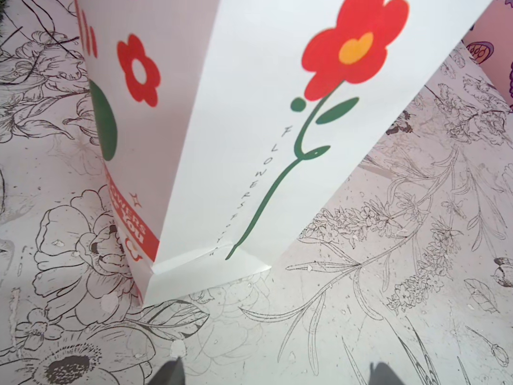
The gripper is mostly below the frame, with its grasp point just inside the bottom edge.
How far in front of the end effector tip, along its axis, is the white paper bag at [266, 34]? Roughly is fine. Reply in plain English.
28 mm forward.
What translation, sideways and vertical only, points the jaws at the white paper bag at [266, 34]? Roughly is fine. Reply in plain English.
Shift 3 mm to the left and 86 mm up.
